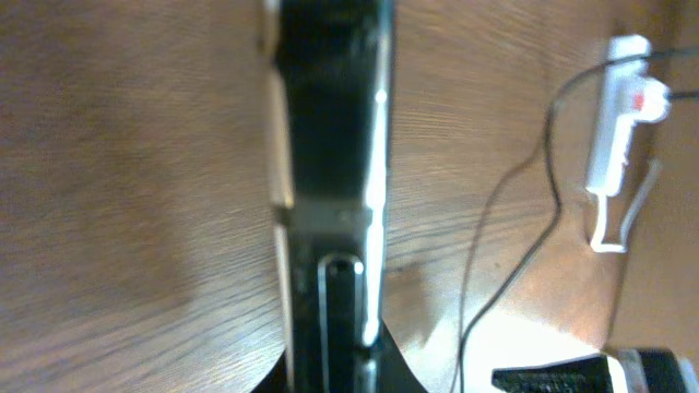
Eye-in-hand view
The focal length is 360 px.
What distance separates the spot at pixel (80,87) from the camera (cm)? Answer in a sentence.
Looking through the camera, the spot at pixel (80,87) is about 11.8 centimetres away.
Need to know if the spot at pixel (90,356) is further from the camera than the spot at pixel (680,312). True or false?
False
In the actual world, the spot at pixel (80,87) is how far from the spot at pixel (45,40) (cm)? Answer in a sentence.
A string stretched from the spot at pixel (80,87) to the spot at pixel (45,40) would measure 1.5 centimetres.
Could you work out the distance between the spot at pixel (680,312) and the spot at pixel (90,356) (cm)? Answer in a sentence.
The spot at pixel (680,312) and the spot at pixel (90,356) are 98.2 centimetres apart.
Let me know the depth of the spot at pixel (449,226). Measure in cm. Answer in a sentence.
The depth of the spot at pixel (449,226) is 28.1 centimetres.
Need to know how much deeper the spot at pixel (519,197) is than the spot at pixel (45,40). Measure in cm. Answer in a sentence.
The depth gap between the spot at pixel (45,40) and the farther spot at pixel (519,197) is 24.6 centimetres.
